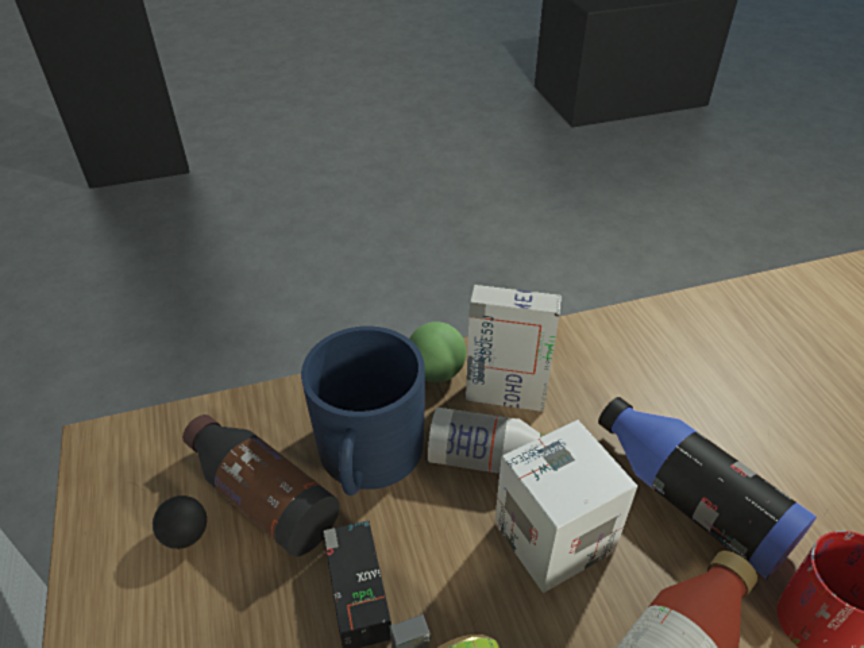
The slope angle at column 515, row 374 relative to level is 90°.
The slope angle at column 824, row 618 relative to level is 89°.
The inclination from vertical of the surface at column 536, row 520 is 0°.
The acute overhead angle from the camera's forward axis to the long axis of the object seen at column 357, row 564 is 14°.
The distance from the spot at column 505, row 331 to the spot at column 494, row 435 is 8.6 cm.
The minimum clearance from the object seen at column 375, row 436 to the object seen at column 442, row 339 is 2.8 cm.
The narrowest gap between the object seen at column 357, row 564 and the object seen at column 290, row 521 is 0.9 cm.
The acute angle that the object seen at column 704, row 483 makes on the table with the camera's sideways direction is 50°.
